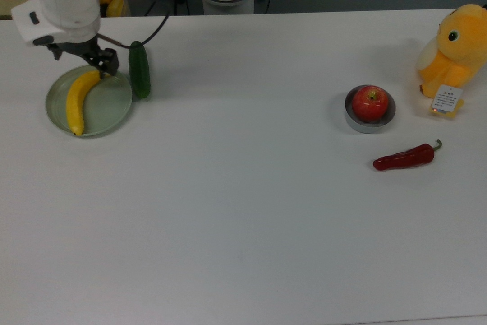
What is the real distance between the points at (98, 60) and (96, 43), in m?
0.06
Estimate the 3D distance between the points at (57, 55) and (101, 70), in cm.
9.5
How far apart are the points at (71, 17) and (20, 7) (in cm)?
9.2
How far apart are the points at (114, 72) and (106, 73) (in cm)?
3.3
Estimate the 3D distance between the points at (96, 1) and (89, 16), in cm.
2.6
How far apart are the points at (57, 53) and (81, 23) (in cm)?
20.4
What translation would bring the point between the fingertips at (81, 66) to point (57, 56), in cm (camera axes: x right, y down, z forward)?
-3.5, -1.2, -3.2
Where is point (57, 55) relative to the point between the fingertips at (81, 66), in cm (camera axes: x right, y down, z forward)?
-3.5, -1.3, -3.3
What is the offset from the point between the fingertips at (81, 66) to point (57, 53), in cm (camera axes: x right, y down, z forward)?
-3.2, -1.5, -3.8
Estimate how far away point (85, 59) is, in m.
0.76
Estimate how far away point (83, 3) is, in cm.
58.5
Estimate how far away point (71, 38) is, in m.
0.66
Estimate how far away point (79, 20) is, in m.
0.62
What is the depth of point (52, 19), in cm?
61.5
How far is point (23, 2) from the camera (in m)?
0.63
